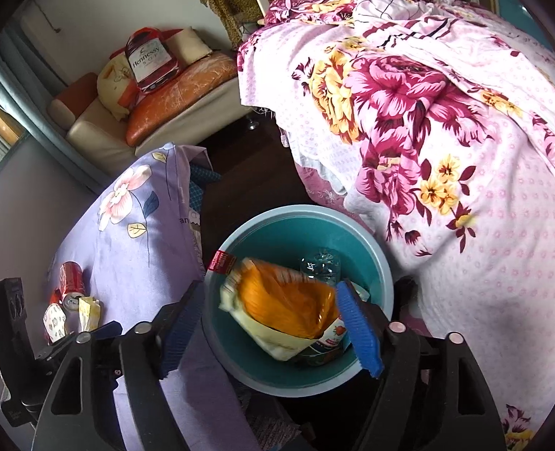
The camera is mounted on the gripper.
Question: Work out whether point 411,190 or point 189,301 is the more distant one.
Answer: point 411,190

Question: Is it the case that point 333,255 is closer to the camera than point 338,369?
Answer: no

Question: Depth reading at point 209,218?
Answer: 1021 millimetres

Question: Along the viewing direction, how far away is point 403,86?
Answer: 164 millimetres

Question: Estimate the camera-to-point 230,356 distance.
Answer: 231 millimetres

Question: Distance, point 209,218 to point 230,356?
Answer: 856 millimetres

